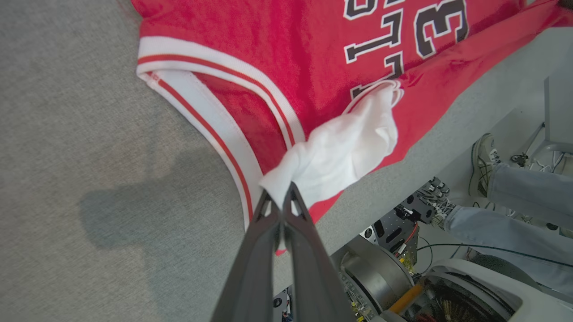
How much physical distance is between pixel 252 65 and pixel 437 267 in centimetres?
45.2

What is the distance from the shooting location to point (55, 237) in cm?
12.8

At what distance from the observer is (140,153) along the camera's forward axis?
137mm

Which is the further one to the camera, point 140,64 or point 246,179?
point 246,179

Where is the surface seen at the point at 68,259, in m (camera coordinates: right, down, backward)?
(-0.140, 0.056, -0.134)

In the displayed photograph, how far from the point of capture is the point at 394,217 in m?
0.635

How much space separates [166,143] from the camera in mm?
142

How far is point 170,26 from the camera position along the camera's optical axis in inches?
4.82

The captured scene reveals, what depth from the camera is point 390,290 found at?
440 millimetres

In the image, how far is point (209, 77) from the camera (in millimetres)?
139

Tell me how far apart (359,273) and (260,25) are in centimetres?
49.2

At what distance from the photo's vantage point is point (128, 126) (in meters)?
0.131

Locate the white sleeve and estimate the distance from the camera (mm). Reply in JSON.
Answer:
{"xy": [340, 157], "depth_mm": 143}

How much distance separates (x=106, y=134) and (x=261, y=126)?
95 millimetres

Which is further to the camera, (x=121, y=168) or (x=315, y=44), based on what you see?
(x=315, y=44)

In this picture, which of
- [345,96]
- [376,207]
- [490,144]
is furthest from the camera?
[490,144]

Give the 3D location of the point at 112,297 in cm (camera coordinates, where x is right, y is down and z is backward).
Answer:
(-12.5, 9.0, -15.2)

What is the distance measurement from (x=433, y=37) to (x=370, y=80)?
0.273ft
